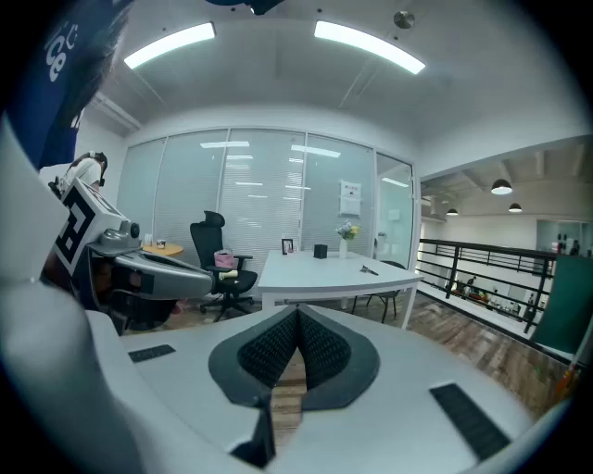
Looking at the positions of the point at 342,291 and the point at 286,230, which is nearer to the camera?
the point at 342,291

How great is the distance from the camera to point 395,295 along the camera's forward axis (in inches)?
48.52

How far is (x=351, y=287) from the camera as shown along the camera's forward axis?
0.623 meters

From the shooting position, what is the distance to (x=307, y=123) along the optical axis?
167.8 cm

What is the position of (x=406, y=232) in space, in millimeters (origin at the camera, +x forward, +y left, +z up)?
(2099, -1896, 87)

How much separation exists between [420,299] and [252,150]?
3.387m

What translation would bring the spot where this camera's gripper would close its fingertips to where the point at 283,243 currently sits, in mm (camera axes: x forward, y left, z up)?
(1206, 132, -5)

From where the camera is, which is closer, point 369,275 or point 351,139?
point 369,275

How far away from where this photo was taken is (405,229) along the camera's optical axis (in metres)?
2.092

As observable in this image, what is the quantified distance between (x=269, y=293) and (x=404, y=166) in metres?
2.939

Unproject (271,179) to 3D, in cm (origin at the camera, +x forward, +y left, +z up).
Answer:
(168.7, 34.0, 74.6)

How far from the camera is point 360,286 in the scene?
2.066 feet

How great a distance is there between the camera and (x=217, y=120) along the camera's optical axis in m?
1.502

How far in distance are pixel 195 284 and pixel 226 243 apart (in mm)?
1764

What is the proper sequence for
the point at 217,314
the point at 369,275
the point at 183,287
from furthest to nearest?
1. the point at 217,314
2. the point at 369,275
3. the point at 183,287

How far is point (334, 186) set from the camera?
180.4 centimetres

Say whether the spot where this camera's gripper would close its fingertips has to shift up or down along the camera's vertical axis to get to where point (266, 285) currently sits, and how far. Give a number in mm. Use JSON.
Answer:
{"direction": "down", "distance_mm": 153}

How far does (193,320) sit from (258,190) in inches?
66.01

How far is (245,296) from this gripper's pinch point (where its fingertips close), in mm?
1887

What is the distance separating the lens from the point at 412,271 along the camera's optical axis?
2.096m

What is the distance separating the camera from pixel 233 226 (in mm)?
1666

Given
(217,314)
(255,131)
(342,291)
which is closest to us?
(342,291)

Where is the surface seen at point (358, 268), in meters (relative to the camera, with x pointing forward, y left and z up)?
(0.937, -0.426, -0.215)

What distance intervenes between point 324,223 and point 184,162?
212.6cm

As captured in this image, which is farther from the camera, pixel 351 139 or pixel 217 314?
pixel 351 139

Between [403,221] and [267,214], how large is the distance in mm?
2231

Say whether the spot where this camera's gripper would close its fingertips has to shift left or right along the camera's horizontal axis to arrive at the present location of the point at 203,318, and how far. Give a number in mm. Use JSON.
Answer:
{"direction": "left", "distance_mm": 1001}
